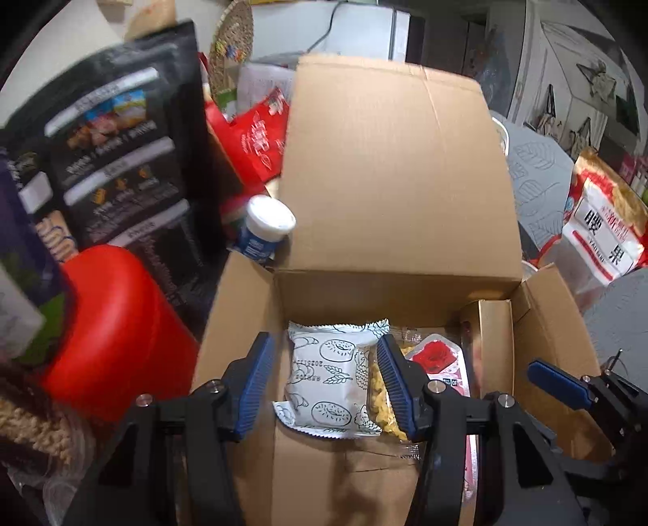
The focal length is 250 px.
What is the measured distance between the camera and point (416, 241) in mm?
183

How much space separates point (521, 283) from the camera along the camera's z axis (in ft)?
0.611

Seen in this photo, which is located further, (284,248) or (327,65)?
(327,65)

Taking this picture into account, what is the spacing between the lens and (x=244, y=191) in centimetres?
17.7

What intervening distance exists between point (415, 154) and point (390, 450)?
254mm

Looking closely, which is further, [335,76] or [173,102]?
[335,76]

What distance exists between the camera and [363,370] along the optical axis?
0.572 ft

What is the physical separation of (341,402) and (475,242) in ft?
0.554

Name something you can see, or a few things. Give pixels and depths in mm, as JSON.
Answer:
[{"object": "open cardboard box", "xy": [397, 211], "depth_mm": 184}]

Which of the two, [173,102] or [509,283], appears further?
[509,283]

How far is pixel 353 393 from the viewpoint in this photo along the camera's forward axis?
16.1 centimetres

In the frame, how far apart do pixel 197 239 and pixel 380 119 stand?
0.190m

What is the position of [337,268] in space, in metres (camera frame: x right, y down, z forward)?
(0.010, -0.004, 0.180)

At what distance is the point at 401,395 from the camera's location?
77 mm

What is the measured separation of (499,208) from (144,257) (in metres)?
0.306

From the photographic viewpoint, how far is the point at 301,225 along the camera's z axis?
0.592 ft

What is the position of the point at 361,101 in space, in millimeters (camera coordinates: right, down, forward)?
(36, -164, 194)

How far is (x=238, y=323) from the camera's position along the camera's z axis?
13.3 centimetres
